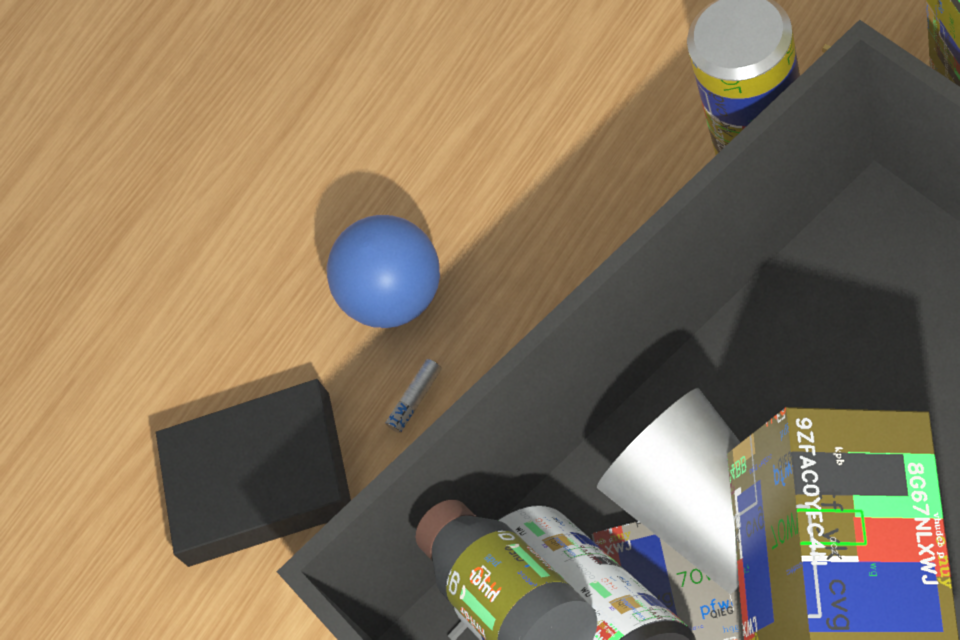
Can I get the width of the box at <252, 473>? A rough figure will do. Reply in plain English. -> The box at <252, 473>: about 102 millimeters.
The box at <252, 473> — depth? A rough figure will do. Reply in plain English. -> Roughly 987 millimeters.
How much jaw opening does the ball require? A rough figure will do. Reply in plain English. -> I'd say 62 millimeters.
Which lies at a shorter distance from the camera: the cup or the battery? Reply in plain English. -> It's the cup.
